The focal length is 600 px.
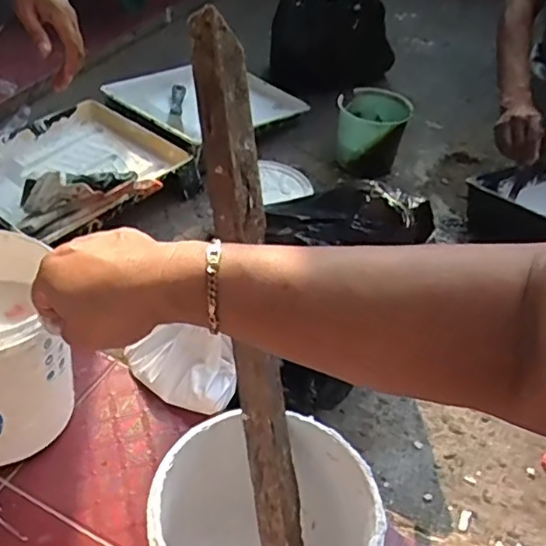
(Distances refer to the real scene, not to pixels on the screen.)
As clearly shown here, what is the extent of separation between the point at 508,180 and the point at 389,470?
1.965 feet

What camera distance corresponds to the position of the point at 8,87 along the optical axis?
4.026 feet

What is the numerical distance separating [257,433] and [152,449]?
0.226 meters

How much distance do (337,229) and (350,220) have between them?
0.81 inches

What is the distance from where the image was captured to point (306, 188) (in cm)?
109.3

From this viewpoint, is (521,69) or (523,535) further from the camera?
(521,69)

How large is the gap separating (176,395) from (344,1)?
34.45 inches

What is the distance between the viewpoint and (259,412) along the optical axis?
49.5 centimetres

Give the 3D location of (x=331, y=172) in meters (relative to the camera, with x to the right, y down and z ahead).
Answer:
(0.113, -0.193, 1.180)

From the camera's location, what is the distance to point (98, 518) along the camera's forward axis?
608mm

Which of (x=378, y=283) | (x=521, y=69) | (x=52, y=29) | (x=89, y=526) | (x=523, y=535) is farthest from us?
(x=521, y=69)

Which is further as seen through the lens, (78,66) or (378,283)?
(78,66)

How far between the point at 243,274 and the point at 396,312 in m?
0.086

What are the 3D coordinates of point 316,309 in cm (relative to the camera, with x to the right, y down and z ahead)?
(2.4, 2.1, 33.7)

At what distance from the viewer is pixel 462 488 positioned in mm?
716

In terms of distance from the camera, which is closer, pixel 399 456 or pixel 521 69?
pixel 399 456

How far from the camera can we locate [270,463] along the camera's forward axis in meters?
0.497

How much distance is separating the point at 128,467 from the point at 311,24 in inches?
38.65

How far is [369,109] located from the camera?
119.3cm

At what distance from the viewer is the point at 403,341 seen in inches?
13.19

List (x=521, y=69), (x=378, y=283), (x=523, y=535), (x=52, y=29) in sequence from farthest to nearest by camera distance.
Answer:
(x=521, y=69), (x=52, y=29), (x=523, y=535), (x=378, y=283)

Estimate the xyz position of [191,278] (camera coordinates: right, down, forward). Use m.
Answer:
(-0.045, 0.003, 0.334)

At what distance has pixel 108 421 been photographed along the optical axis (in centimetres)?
69.6
